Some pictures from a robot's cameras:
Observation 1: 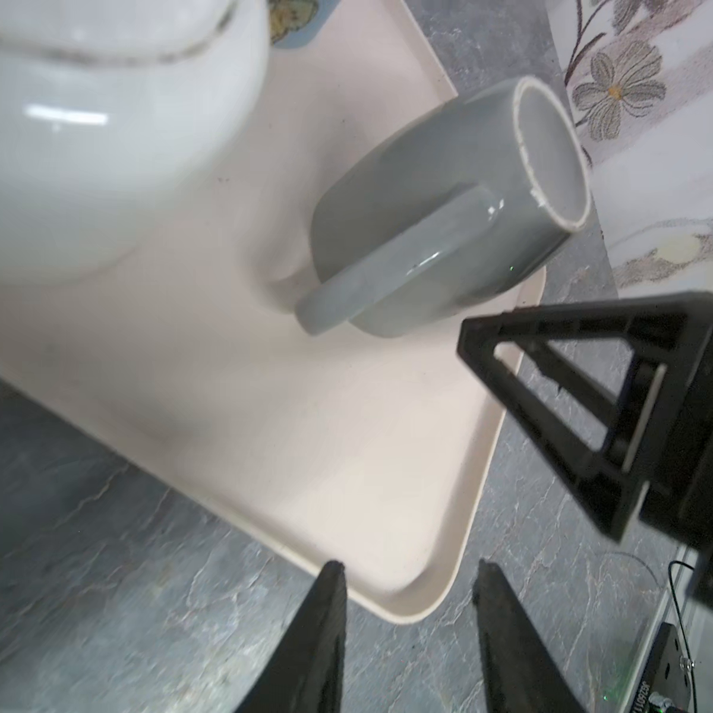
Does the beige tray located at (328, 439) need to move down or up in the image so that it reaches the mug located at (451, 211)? Up.
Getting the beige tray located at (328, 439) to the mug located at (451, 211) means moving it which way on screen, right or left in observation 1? Right.
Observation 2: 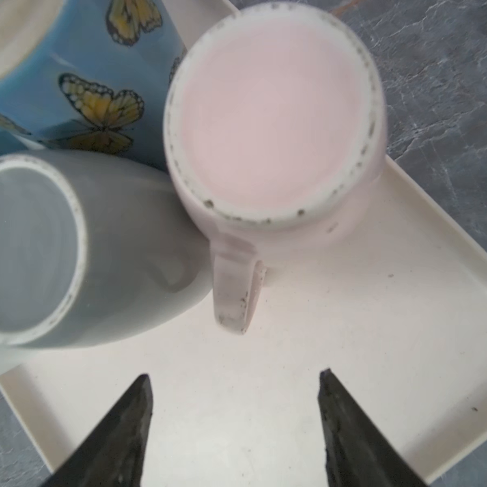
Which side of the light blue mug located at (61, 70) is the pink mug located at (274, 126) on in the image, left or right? Right.
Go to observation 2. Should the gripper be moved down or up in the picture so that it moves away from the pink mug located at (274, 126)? Down.
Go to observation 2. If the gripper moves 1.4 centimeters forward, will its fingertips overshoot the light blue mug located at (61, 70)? No.
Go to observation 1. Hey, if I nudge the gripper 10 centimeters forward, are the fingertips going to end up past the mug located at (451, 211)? Yes.
